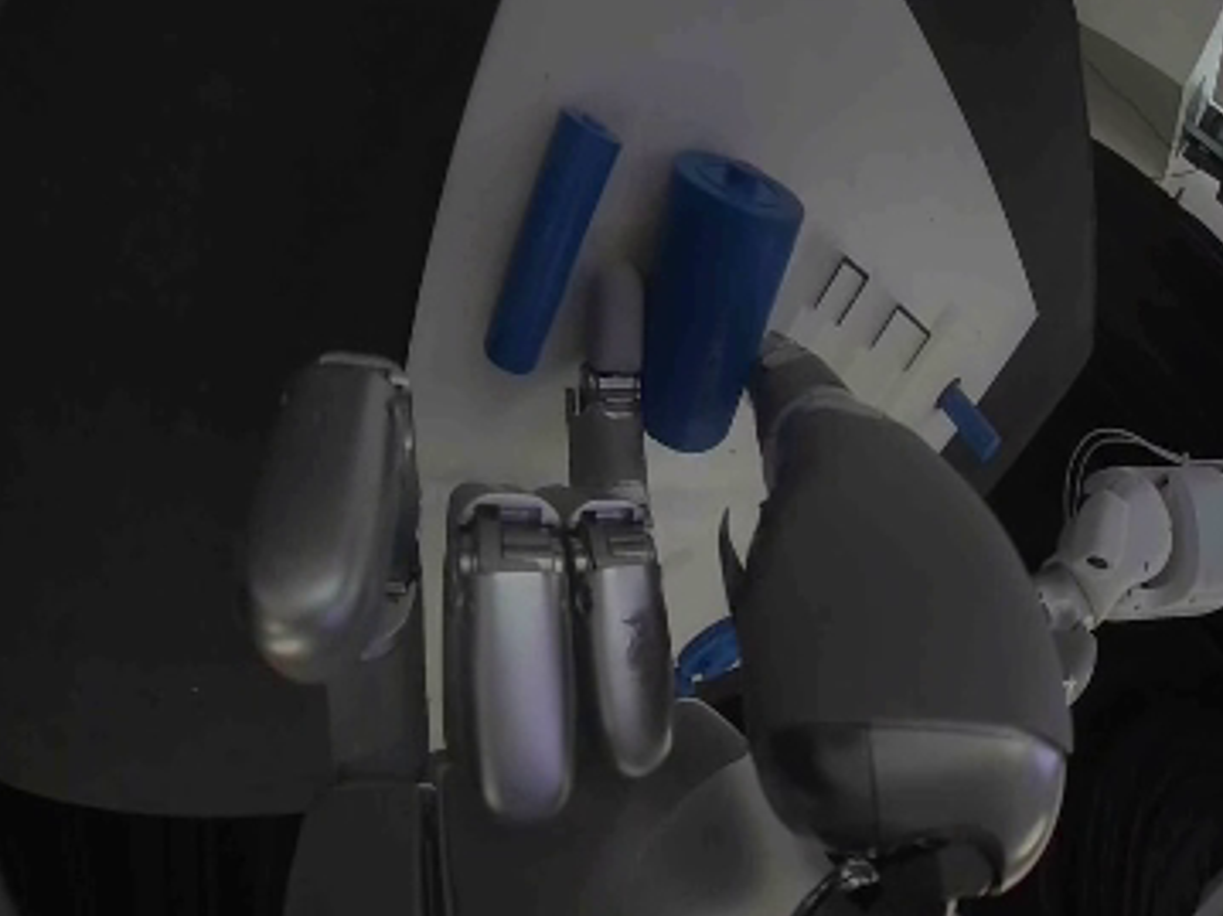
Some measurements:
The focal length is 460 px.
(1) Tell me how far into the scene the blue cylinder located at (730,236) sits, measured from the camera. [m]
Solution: 0.096 m
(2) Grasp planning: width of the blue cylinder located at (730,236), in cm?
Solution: 2.9 cm
